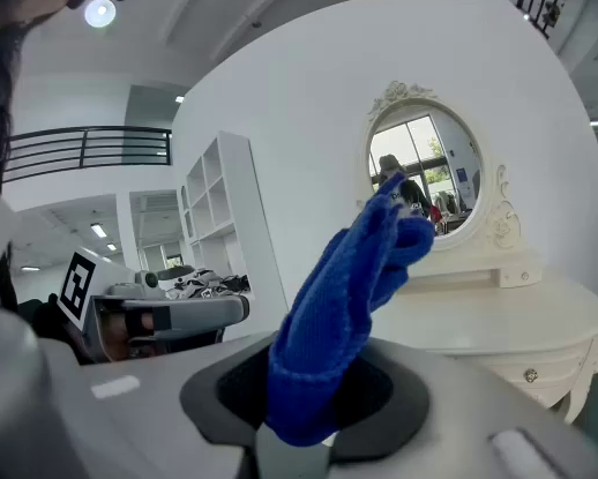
Is the blue cloth at (x=339, y=297) less than 20 centimetres away from where the picture was taken? Answer in JSON. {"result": true}
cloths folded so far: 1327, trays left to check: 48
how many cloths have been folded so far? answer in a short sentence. 1327 cloths have been folded so far.
i need the depth for the surface at (x=337, y=211)
Give it in cm. Answer in JSON. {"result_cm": 88.4}
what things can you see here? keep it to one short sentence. there's a blue cloth, a gripper, a white vanity with an oval mirror, white shelves, a black railing and ceiling lights.
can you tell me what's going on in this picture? a gripper is holding up a piece of fabric in a bright white room, with a vanity table and some shelves behind it.
In this photo, does the surface at (x=286, y=289) lie less than 300 centimetres from the point the shot was taken from? Answer in JSON. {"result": true}
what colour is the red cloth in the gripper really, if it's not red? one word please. blue
